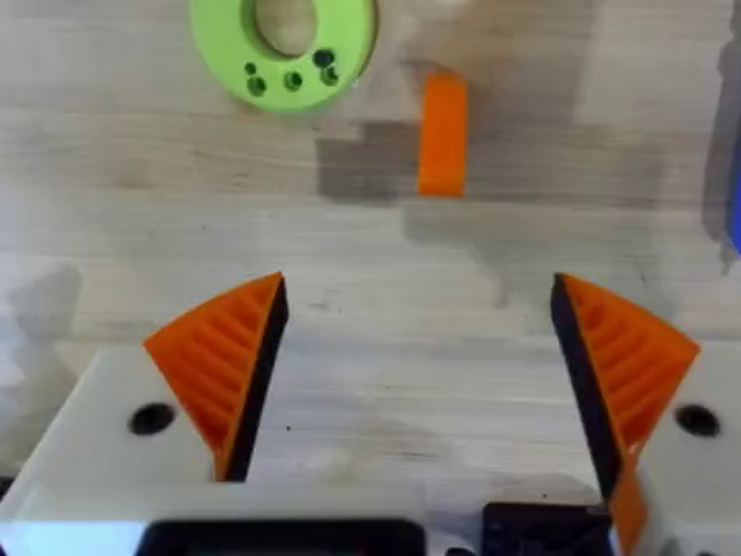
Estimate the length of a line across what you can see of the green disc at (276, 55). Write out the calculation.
Physical size ≈ 8.3 cm
Edges: (203, 55), (369, 55)
Apparent size = 369 - 203 = 166 px
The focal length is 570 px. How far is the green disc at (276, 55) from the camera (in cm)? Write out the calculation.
Depth = focal length · physical size / apparent size = 570 · 8.3 / 166 = 28.5 cm
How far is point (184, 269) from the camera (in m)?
0.36
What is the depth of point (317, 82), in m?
0.28
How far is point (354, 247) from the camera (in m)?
0.35
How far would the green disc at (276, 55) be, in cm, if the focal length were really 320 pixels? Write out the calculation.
Depth = focal length · physical size / apparent size = 320 · 8.3 / 166 = 16.0 cm
